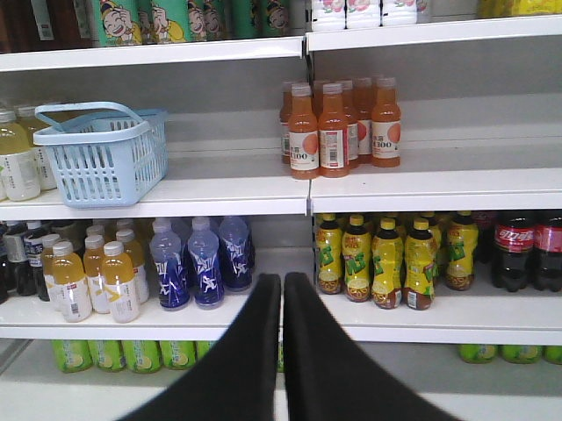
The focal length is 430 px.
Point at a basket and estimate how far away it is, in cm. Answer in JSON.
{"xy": [108, 155], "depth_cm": 81.6}
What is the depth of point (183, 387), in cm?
6.7
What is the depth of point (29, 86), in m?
1.193
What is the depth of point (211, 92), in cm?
114.6
